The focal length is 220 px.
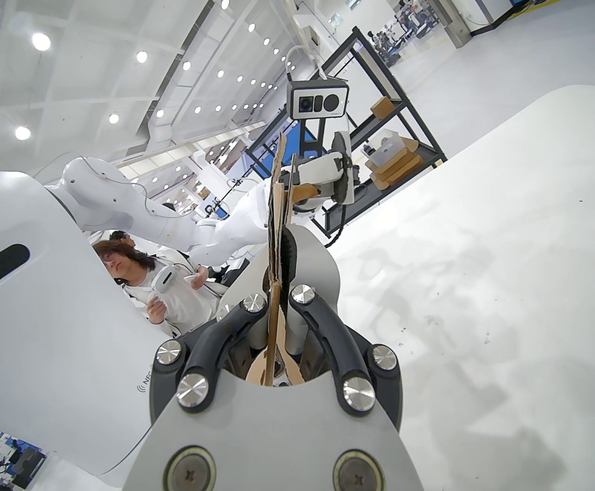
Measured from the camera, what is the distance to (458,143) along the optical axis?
1643 millimetres

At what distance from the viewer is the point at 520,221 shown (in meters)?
0.261

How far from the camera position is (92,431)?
0.808ft

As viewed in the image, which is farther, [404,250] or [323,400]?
[404,250]

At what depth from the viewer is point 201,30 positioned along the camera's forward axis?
337.2cm

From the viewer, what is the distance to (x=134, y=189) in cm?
42.8

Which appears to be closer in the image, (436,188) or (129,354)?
(129,354)

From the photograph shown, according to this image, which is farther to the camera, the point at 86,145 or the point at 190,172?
the point at 190,172

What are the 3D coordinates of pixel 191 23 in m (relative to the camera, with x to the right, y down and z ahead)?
(-1.443, -3.242, 3.160)

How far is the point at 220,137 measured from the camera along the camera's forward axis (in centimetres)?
522.2

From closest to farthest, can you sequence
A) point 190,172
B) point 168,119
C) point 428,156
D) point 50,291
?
point 50,291 → point 428,156 → point 168,119 → point 190,172

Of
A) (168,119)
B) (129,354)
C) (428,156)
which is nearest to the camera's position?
(129,354)

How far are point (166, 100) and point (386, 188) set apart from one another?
14.562 feet

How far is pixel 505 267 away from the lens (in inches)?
9.52

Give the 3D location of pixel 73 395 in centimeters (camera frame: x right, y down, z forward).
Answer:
(-25.2, 18.7, 24.3)

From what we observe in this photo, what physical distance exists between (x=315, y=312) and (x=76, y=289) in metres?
0.350

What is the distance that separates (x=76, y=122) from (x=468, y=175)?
4.349 meters

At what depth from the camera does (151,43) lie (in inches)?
115.15

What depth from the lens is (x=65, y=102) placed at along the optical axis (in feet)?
8.414

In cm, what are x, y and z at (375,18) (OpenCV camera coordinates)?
(162.1, -402.1, 377.0)

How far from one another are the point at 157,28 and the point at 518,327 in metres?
4.423

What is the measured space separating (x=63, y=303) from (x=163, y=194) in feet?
18.130
